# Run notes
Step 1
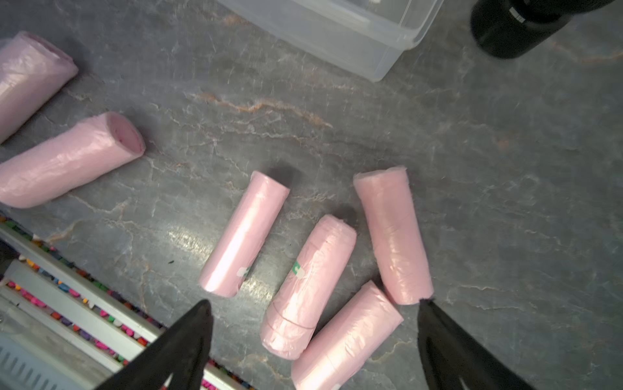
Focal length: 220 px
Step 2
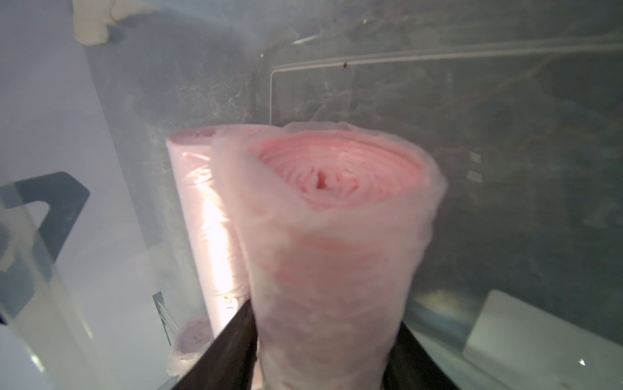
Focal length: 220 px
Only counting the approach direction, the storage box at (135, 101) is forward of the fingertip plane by 7 in.
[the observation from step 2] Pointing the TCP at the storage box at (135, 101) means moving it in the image up.
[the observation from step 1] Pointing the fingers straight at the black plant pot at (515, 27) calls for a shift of 9 in to the right and 5 in up.
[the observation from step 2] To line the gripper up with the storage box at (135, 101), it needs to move 7 in to the left.
